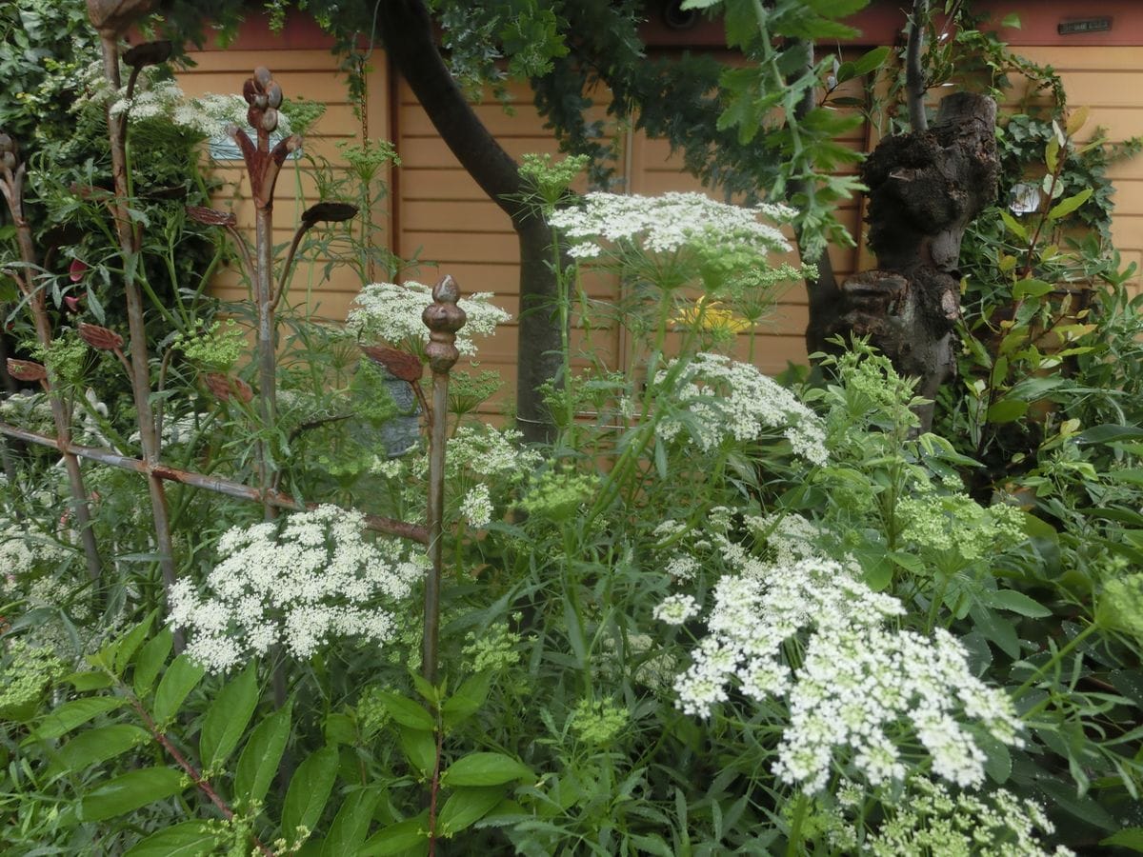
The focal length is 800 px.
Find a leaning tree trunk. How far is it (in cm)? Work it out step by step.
Pixel: (919, 241)
Opposite edges: (921, 424), (958, 92)
Apparent size = √((958 - 921)² + (424 - 92)²) = 334 px
Actual size ≈ 64.0 cm
Depth = focal length × actual size / apparent size = 800 × 64.0 / 334 = 153.3 cm
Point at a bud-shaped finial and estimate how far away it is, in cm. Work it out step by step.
Pixel: (444, 325)
Opposite edges: (440, 372), (447, 274)
Apparent size = √((447 - 440)² + (372 - 274)²) = 98 px
Actual size ≈ 8.4 cm
Depth = focal length × actual size / apparent size = 800 × 8.4 / 98 = 68.6 cm
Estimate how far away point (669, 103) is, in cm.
102.2
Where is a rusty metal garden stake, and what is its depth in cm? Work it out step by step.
Pixel: (130, 279)
Opposite edges: (107, 5), (166, 585)
Apparent size = √((166 - 107)² + (585 - 5)²) = 583 px
Actual size ≈ 63.7 cm
Depth = focal length × actual size / apparent size = 800 × 63.7 / 583 = 87.4 cm
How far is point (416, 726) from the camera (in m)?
0.709
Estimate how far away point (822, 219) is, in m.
0.565
